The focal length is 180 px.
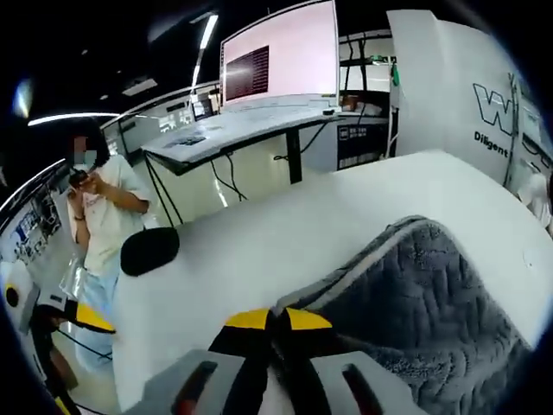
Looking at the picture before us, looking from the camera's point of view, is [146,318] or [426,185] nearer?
[146,318]

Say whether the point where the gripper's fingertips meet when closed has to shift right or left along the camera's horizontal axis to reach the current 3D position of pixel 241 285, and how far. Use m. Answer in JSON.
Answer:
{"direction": "left", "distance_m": 0.045}

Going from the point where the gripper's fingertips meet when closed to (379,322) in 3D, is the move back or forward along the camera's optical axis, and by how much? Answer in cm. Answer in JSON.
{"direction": "back", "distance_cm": 2.7}

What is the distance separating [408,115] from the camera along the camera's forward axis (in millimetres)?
1630

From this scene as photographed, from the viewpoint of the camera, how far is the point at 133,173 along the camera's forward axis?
619 millimetres

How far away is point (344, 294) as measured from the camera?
0.352 ft

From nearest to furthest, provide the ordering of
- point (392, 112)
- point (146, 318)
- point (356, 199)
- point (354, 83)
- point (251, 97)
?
point (146, 318) < point (356, 199) < point (251, 97) < point (392, 112) < point (354, 83)

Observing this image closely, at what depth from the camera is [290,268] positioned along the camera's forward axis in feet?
0.567

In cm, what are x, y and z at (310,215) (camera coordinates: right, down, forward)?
(4.5, -0.8, 24.1)

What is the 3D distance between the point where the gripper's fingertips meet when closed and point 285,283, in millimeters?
32

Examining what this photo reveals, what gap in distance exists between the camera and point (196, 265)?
0.187 metres

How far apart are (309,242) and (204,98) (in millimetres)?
5864

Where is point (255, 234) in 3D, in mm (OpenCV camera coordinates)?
(-27, 16, 221)

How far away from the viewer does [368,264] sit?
4.56 inches

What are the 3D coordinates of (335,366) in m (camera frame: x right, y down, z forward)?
(0.022, 0.055, 0.051)

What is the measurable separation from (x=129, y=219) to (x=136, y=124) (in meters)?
5.208

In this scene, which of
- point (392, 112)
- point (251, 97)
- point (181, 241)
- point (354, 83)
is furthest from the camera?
point (354, 83)

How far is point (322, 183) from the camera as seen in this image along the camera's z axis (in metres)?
0.315

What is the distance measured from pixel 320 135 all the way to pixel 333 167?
39.8cm

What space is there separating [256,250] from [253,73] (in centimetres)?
38.8

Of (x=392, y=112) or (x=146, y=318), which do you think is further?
(x=392, y=112)

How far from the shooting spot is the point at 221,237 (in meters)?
0.223

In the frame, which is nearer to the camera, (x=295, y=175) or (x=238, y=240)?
(x=238, y=240)

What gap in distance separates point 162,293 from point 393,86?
2.505m

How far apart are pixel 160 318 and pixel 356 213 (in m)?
0.266

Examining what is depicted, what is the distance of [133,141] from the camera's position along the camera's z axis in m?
3.579

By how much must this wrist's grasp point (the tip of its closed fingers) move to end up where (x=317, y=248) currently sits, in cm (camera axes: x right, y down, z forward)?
(3.2, -2.6, 6.3)
